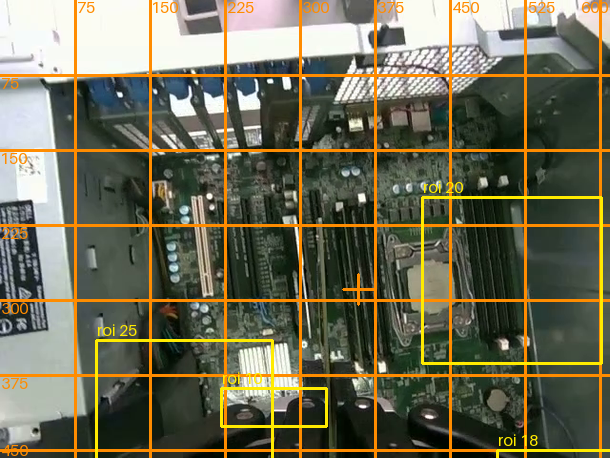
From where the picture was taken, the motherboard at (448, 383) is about 13.8 inches away.
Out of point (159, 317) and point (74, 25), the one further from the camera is point (74, 25).
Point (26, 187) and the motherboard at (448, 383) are 14.0 inches apart.
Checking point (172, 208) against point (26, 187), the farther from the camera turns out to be point (172, 208).
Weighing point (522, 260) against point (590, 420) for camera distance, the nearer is point (590, 420).
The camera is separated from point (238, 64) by 7.5 inches.
